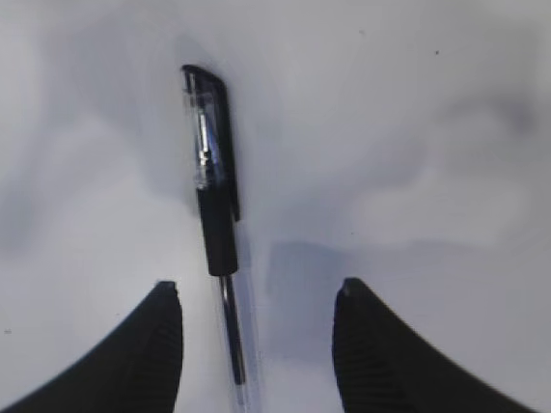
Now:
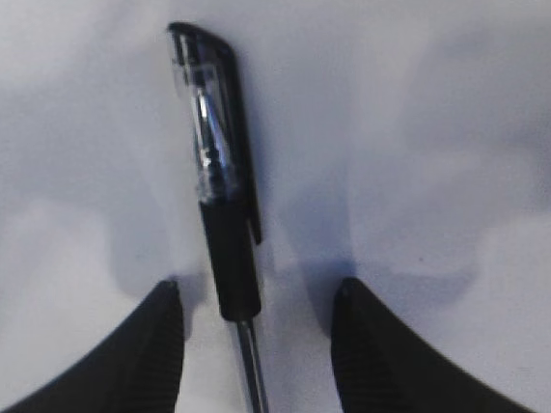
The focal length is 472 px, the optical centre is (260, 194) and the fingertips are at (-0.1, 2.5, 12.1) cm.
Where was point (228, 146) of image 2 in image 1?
[218, 149]
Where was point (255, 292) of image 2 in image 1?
[234, 256]
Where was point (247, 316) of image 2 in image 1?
[227, 273]
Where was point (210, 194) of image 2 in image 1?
[205, 182]
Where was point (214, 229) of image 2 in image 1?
[207, 208]
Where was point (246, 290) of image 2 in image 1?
[227, 254]
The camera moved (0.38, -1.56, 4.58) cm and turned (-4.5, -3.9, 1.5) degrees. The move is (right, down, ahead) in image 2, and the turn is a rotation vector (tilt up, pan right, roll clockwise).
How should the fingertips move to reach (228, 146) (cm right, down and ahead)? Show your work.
In image 1: (218, 149)
Lens distortion: small
With the camera's turn undone = (218, 149) rotated by (4.5, 3.9, -1.5) degrees = (248, 112)
Parallax in y = 112 − 146 = -34 px
Pixels from centre = 112 − 194 = -82 px
Depth = (focal length × move down − pixels from centre × move ahead) ÷ parallax = (472 × (-1.56) − (-82) × 4.58) ÷ (-34) = (-736.32 − (-375.56)) ÷ (-34) = -360.76 ÷ (-34) = 10.6 cm
Right of the camera = (x − centre x) × depth ÷ focal length = (228 − 260) × 10.6 ÷ 472 = -0.7 cm
Down from the camera = (y − centre y) × depth ÷ focal length = (146 − 194) × 10.6 ÷ 472 = -1.1 cm
From the fingertips = (right, down, depth) − fingertips = (-0.7, -1.1, 10.6) − (-0.1, 2.5, 12.1) = (-0.6, -3.6, -1.5) cm
Would the fingertips close on that exact spot? no
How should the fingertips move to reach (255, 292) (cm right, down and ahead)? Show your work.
In image 1: (234, 256)
Lens distortion: small
With the camera's turn undone = (234, 256) rotated by (4.5, 3.9, -1.5) degrees = (267, 219)
Parallax in y = 219 − 292 = -73 px
Pixels from centre = 219 − 194 = 25 px
Depth = (focal length × move down − pixels from centre × move ahead) ÷ parallax = (472 × (-1.56) − 25 × 4.58) ÷ (-73) = (-736.32 − 114.5) ÷ (-73) = -850.82 ÷ (-73) = 11.7 cm
Right of the camera = (x − centre x) × depth ÷ focal length = (255 − 260) × 11.7 ÷ 472 = -0.1 cm
Down from the camera = (y − centre y) × depth ÷ focal length = (292 − 194) × 11.7 ÷ 472 = 2.4 cm
From the fingertips = (right, down, depth) − fingertips = (-0.1, 2.4, 11.7) − (-0.1, 2.5, 12.1) = (0.0, -0.1, -0.4) cm
Would the fingertips close on that exact spot? yes
